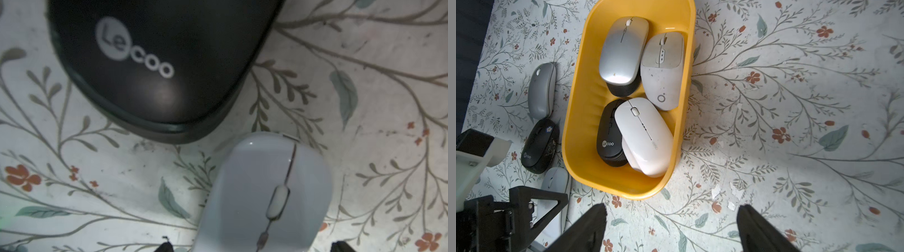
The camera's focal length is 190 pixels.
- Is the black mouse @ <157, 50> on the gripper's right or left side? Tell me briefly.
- Confirmed: left.
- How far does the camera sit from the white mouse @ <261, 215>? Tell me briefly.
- 7.9 cm, roughly.
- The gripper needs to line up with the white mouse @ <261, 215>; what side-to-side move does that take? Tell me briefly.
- 0.5 cm to the right or so.
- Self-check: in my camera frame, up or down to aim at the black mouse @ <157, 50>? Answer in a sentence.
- It has to go up to point at the black mouse @ <157, 50>.
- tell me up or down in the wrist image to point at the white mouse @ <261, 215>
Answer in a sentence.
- Go up to aim at the white mouse @ <261, 215>.
